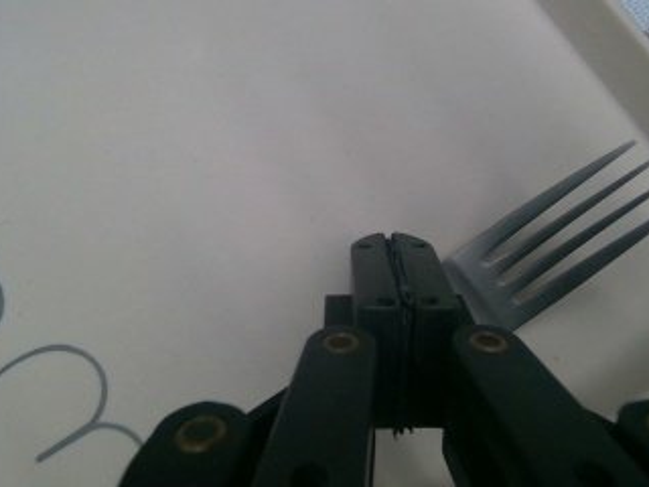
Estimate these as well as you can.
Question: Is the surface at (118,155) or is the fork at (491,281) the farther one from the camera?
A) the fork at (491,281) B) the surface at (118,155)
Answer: B)

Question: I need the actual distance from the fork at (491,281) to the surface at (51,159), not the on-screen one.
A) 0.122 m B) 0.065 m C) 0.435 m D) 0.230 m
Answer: A)

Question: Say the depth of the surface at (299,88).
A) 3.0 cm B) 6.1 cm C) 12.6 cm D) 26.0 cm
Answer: C)

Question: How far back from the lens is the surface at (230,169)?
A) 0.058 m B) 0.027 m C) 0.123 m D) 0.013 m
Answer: C)

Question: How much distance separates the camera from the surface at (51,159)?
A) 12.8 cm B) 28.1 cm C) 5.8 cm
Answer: A)

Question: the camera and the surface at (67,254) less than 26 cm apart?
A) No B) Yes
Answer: B)

